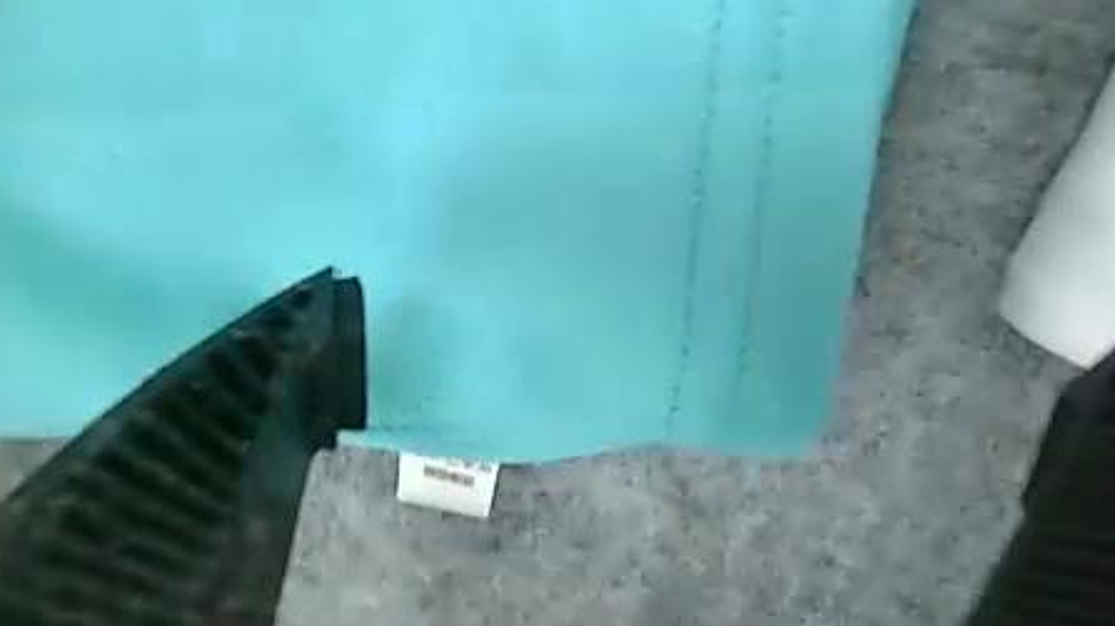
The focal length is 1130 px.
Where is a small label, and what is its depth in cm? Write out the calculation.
Position in the image: (447, 482)
Edges: (397, 479), (494, 492)
Size in the image = sqrt((494 - 397)**2 + (492 - 479)**2) = 98 px
Real size ~ 1.4 cm
Distance from the camera = focal length * real size / size in the image = 1130 * 1.4 / 98 = 16.1 cm
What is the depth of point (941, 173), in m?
0.15
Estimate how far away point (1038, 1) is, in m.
0.14
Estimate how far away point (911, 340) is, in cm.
16.0
